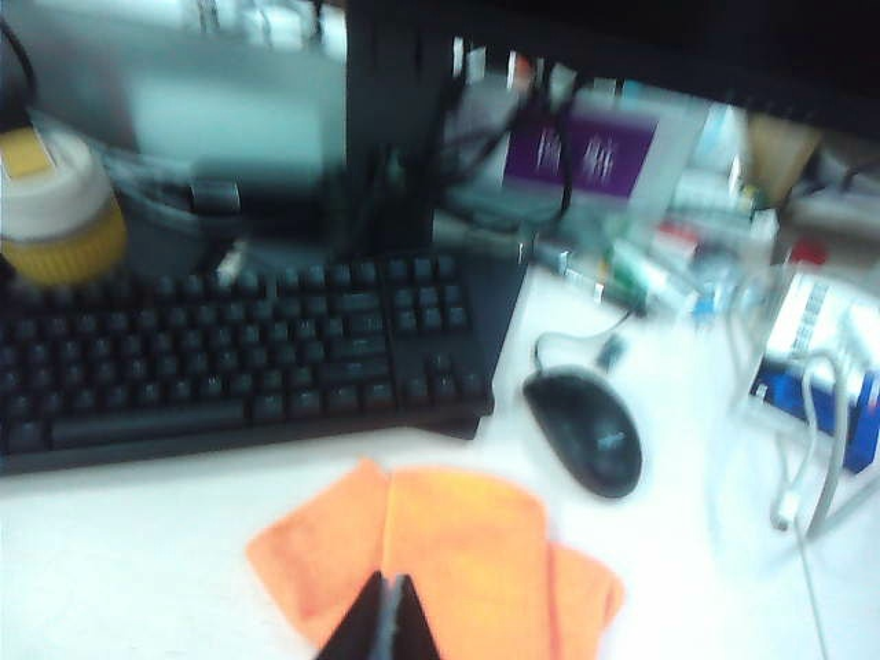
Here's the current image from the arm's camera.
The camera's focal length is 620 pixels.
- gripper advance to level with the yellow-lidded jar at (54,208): 33.3 centimetres
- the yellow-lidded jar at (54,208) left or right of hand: left
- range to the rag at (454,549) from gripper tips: 30.3 centimetres
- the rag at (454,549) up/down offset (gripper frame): 22.2 centimetres down
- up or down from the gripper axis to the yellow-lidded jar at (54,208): down
